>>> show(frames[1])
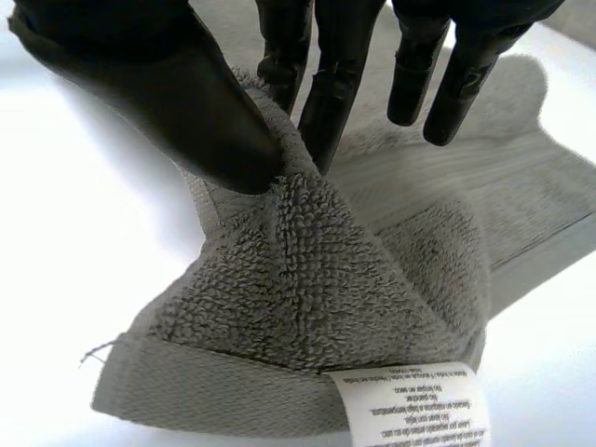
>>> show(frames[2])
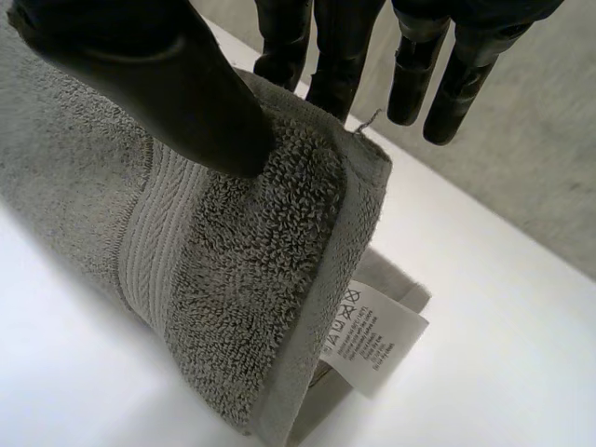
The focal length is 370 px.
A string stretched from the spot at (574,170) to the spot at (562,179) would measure 0.8 in.
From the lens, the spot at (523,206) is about 24.5 in away.
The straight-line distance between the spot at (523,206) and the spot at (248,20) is 28.3 in.
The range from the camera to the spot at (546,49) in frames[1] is 21.3 in.
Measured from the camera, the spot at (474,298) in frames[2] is 18.2 in away.
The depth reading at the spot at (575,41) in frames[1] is 22.8 in.
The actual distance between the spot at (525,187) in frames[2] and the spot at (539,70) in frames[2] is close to 7.3 in.
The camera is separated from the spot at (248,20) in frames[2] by 34.1 in.
